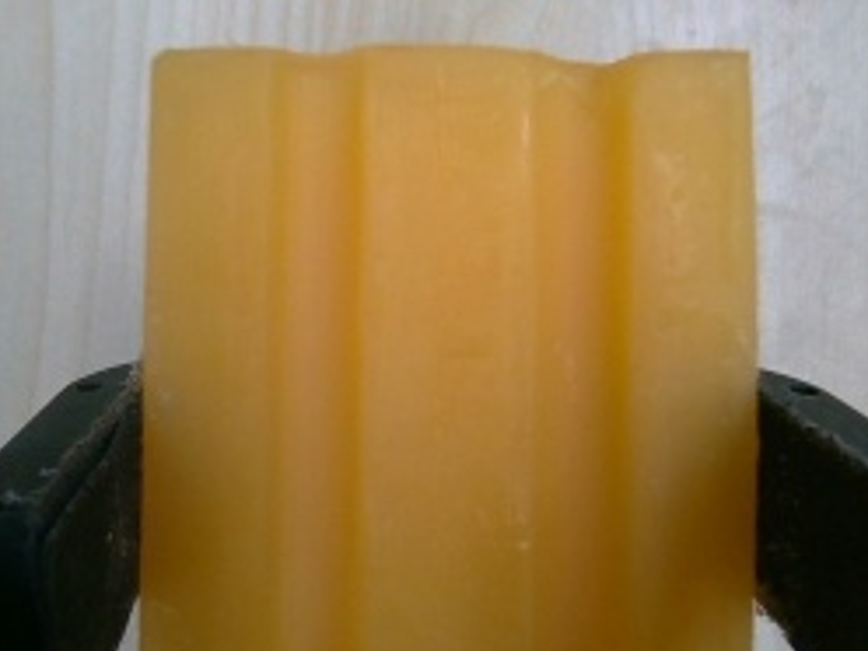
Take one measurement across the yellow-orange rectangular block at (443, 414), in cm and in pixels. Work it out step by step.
Actual size ≈ 6.1 cm
Endpoints: (148, 414), (754, 414)
Apparent size = 754 - 148 = 606 px
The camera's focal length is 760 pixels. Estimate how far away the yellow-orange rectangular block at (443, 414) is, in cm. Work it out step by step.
Depth = focal length × actual size / apparent size = 760 × 6.1 / 606 = 7.7 cm
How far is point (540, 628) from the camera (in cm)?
7.5
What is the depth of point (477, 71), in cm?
7.7
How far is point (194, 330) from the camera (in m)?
0.076
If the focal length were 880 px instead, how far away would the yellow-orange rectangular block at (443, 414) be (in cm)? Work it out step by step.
Depth = focal length × actual size / apparent size = 880 × 6.1 / 606 = 8.9 cm
